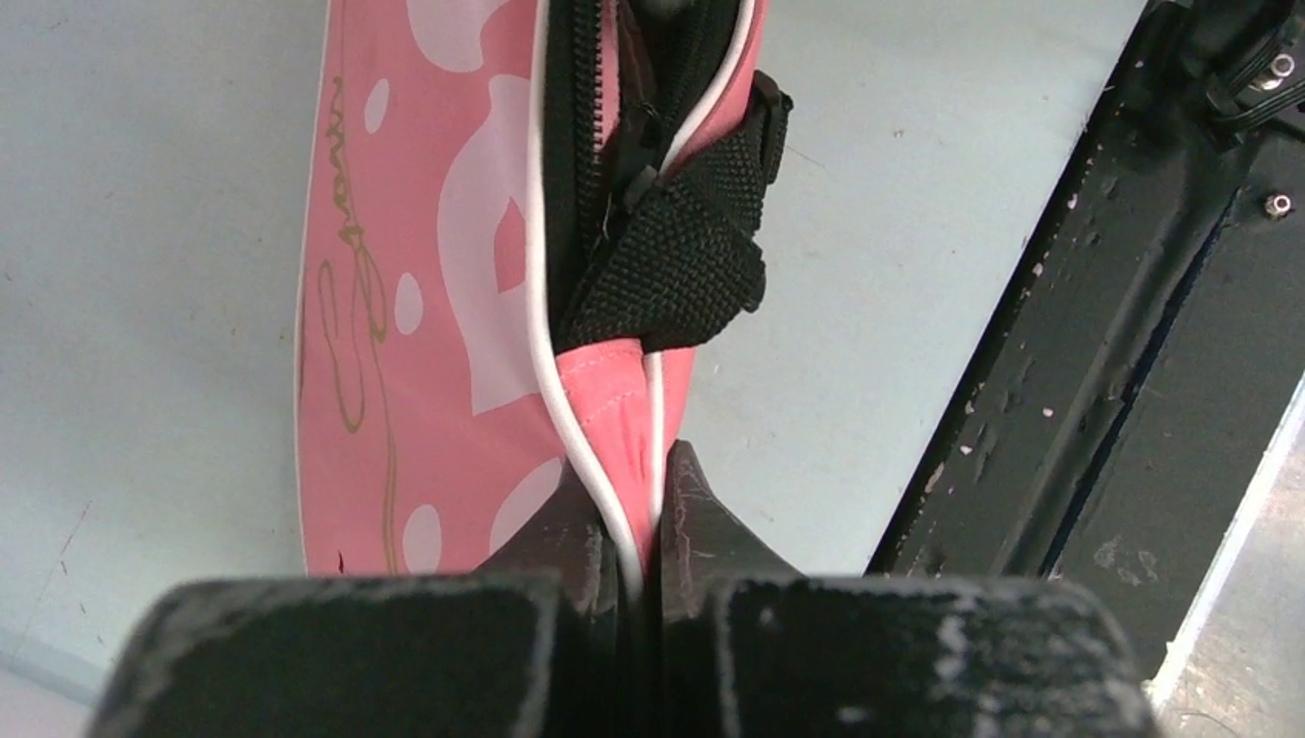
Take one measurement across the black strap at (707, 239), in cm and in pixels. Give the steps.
True size ≈ 2.2 cm
Edge pixels: (636, 198), (764, 273)
Apparent size = √((764 - 636)² + (273 - 198)²) = 148 px
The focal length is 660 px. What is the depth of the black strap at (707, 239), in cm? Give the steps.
Distance from the camera = focal length · true size / apparent size = 660 · 2.2 / 148 = 9.8 cm
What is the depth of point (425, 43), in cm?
18.6
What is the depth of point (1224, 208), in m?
0.280
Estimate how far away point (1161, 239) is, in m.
0.281
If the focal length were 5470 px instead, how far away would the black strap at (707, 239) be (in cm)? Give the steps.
Distance from the camera = focal length · true size / apparent size = 5470 · 2.2 / 148 = 81.3 cm
